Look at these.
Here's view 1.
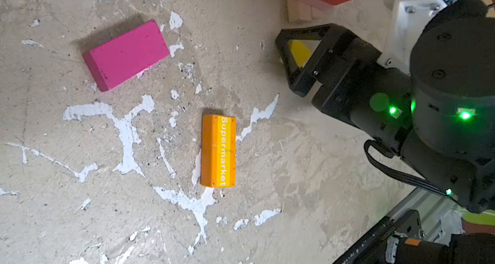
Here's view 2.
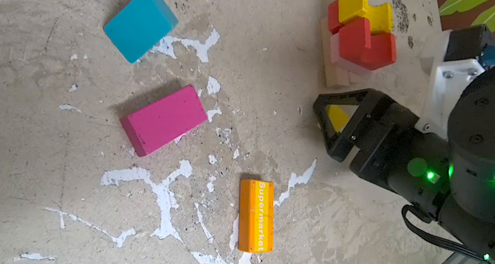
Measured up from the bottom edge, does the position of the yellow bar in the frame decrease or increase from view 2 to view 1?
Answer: increase
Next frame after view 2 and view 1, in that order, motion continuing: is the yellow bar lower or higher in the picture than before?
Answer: higher
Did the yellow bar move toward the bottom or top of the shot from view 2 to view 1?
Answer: top
